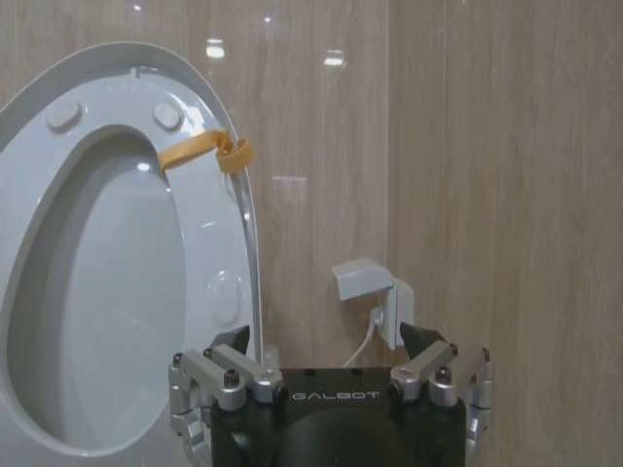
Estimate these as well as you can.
Operator: 100 centimetres: is the point at <438, 267> farther than that from the camera?
Robot: no
Operator: I'm trying to tell which is farther from the camera, the point at <599, 278> or the point at <102, 265>.
Robot: the point at <102, 265>
Operator: How far away from the viewer does the point at <489, 198> sit?
Robot: ~44.6 centimetres
Operator: Where along the depth axis is the point at <572, 413>, counting from the camera?
Robot: ~32.1 centimetres
Operator: 80 centimetres — is the point at <441, 160> closer than that to the camera?
Robot: yes
Operator: What is the distance between the point at <102, 265> and the point at <489, 198>, measured point to point?
Robot: ~54.0 centimetres
Operator: Depth to the point at <444, 175>, please.
Robot: ~56.5 centimetres
